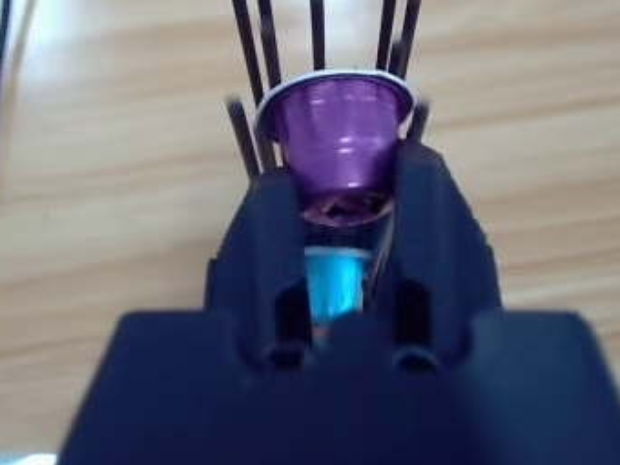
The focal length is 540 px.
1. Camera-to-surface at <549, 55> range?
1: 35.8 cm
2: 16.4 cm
1
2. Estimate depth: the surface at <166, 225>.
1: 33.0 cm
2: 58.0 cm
1
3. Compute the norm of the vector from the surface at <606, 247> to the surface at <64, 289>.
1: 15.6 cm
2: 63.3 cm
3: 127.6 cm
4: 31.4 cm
4
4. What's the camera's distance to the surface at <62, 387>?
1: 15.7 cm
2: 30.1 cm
2
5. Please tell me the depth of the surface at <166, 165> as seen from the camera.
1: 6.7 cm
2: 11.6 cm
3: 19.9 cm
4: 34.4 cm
4
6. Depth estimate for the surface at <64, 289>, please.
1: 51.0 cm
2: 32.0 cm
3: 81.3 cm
2
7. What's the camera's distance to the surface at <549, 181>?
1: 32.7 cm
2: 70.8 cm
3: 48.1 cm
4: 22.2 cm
1
